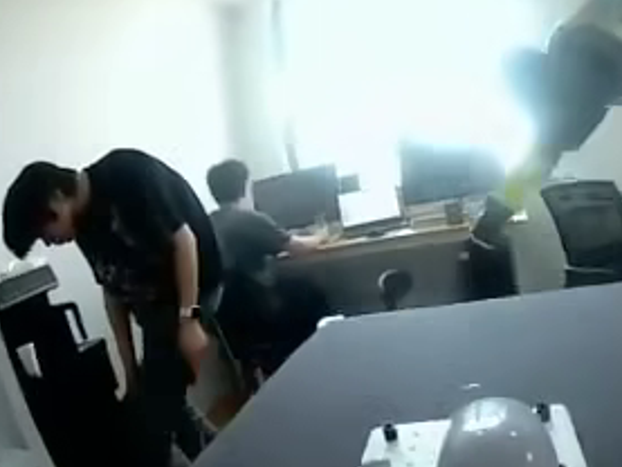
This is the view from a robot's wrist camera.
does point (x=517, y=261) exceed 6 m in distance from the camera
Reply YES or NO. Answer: NO.
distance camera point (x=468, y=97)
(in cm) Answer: 276.0 cm.
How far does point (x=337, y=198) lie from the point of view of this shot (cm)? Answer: 271.2 cm.
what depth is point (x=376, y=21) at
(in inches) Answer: 115.5 in.
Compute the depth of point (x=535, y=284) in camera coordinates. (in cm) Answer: 227.1 cm.
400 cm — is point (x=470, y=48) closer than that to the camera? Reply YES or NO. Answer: YES.
